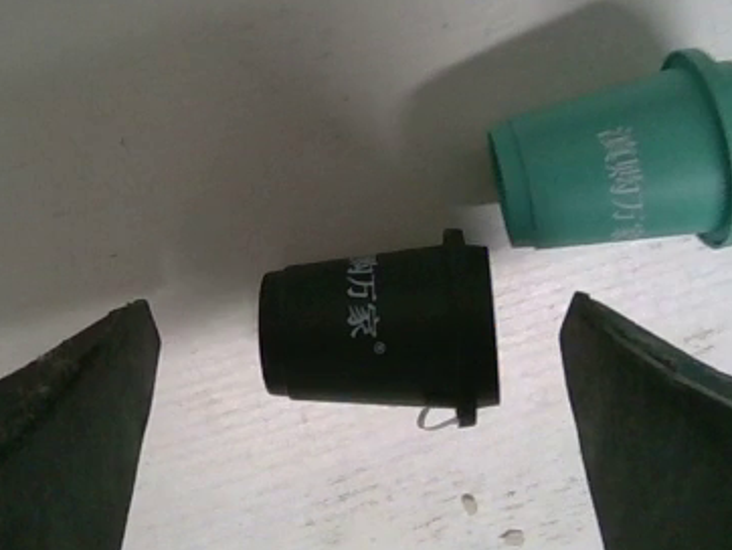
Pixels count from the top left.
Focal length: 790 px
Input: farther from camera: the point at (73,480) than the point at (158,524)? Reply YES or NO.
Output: NO.
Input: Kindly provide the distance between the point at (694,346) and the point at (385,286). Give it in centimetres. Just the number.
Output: 8.3
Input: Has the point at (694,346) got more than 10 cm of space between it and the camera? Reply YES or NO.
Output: YES.
